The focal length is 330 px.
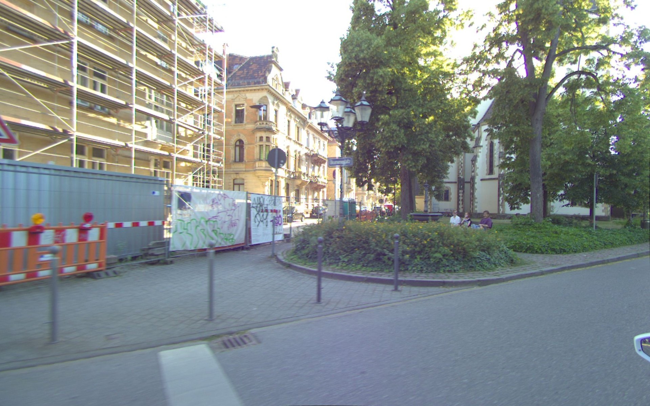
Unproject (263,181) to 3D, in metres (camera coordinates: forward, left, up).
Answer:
(35.23, 6.75, 2.40)

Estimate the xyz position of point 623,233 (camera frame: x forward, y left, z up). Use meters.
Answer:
(15.55, -13.79, -1.27)

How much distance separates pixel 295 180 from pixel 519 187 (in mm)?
26469

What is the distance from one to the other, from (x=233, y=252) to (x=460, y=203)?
4331cm

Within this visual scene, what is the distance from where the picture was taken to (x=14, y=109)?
13742mm

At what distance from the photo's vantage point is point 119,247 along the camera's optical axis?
27.0 feet

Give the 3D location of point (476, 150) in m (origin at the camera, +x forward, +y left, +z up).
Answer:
(44.07, -19.68, 7.01)

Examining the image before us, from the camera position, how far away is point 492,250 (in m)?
8.86

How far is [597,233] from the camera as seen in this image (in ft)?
45.8

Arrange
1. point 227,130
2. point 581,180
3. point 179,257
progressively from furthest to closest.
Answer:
point 227,130
point 581,180
point 179,257

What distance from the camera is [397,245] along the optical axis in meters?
7.59

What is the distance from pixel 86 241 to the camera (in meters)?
6.65

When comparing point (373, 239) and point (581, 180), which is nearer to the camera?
point (373, 239)

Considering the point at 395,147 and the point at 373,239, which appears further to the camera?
the point at 395,147

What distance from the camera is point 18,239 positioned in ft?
18.5

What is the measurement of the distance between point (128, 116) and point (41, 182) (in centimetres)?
1440

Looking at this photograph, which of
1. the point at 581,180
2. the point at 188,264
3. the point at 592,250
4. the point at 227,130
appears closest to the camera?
the point at 188,264

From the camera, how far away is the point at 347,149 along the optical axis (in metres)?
23.4

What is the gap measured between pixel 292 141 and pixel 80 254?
38.8 metres

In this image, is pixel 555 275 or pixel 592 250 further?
pixel 592 250

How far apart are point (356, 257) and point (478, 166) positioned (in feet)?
136

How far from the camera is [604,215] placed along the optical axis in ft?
130

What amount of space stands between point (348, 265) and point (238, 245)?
5.37 m
